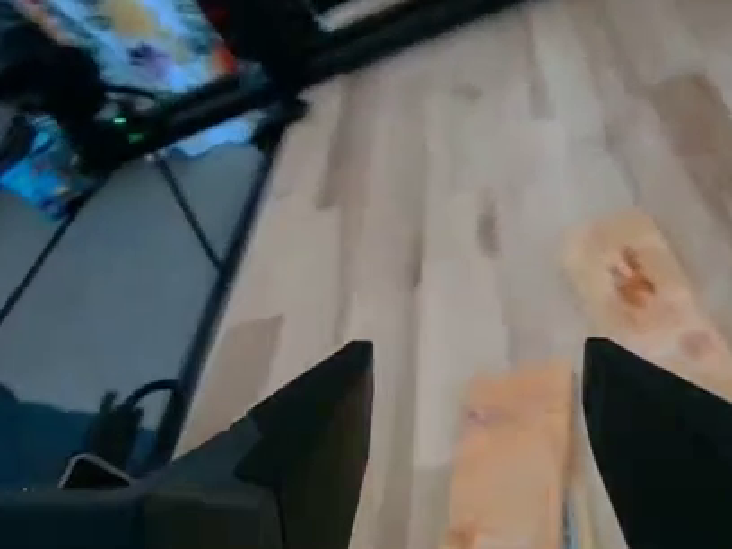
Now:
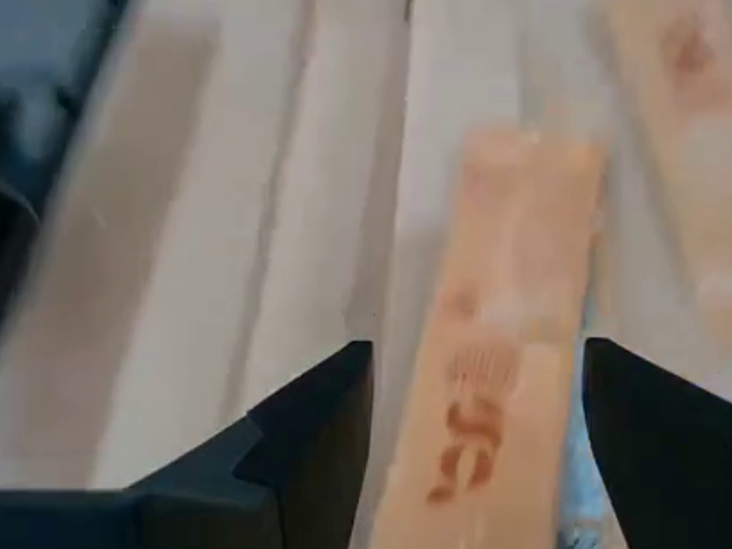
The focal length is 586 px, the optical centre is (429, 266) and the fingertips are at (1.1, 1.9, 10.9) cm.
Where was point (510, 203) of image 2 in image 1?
[499, 440]
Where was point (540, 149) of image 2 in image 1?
[524, 386]
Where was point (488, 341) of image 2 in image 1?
out of view
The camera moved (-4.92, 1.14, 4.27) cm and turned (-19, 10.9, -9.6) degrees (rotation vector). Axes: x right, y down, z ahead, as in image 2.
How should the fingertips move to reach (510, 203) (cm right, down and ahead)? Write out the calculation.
Same point in image 1: (499, 440)
Lens distortion: small
Without the rotation = (499, 440) rotated by (19, -10.9, 9.6) degrees = (373, 241)
Parallax in x = 373 - 510 = -137 px
Pixels from centre = 373 - 429 = -56 px
Depth = (focal length × move right - pixels from centre × move ahead) / parallax = (586 × (-4.92) - (-56) × 4.27) / (-137) = (-2883.12 - (-239.12)) / (-137) = -2644 / (-137) = 19.3 cm
Right of the camera = (x - centre x) × depth / focal length = (510 - 429) × 19.3 / 586 = 2.7 cm
Down from the camera = (y - centre y) × depth / focal length = (203 - 266) × 19.3 / 586 = -2.1 cm
From the fingertips = (right, down, depth) - fingertips = (2.7, -2.1, 19.3) - (1.1, 1.9, 10.9) = (1.6, -4.0, 8.4) cm
Between the fingers? no
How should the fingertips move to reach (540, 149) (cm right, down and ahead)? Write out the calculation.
Same point in image 1: (524, 386)
Lens distortion: small
Without the rotation = (524, 386) rotated by (19, -10.9, 9.6) degrees = (406, 194)
Parallax in x = 406 - 540 = -134 px
Pixels from centre = 406 - 429 = -23 px
Depth = (focal length × move right - pixels from centre × move ahead) / parallax = (586 × (-4.92) - (-23) × 4.27) / (-134) = (-2883.12 - (-98.21)) / (-134) = -2784.91 / (-134) = 20.8 cm
Right of the camera = (x - centre x) × depth / focal length = (540 - 429) × 20.8 / 586 = 3.9 cm
Down from the camera = (y - centre y) × depth / focal length = (149 - 266) × 20.8 / 586 = -4.2 cm
From the fingertips = (right, down, depth) - fingertips = (3.9, -4.2, 20.8) - (1.1, 1.9, 10.9) = (2.8, -6.1, 9.9) cm
Between the fingers? no
